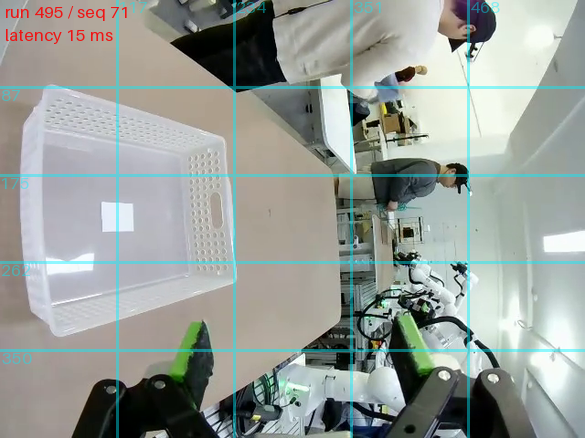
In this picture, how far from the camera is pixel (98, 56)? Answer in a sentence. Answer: The distance from the camera to pixel (98, 56) is 0.33 m.
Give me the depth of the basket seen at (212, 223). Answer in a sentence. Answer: Measured from the camera, the basket seen at (212, 223) is 0.48 m away.
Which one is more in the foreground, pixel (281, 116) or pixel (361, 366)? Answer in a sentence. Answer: Looking at pixel (281, 116) and pixel (361, 366), the camera sits closer to pixel (361, 366).
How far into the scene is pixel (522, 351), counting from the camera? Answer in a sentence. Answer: The depth of pixel (522, 351) is 3.25 m.
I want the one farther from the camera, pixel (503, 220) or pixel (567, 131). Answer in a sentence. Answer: Between pixel (503, 220) and pixel (567, 131), the one lying at greater depth is pixel (503, 220).
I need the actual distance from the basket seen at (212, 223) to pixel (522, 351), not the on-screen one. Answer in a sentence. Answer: Going straight from the basket seen at (212, 223) to pixel (522, 351) covers 4.42 m.
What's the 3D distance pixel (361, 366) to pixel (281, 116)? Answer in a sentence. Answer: The distance from pixel (361, 366) to pixel (281, 116) is 2.27 m.
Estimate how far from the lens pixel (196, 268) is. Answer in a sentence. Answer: From the viewpoint of this photo, pixel (196, 268) is 0.48 m away.
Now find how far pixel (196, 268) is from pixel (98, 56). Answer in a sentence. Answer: Going straight from pixel (98, 56) to pixel (196, 268) covers 0.33 m.
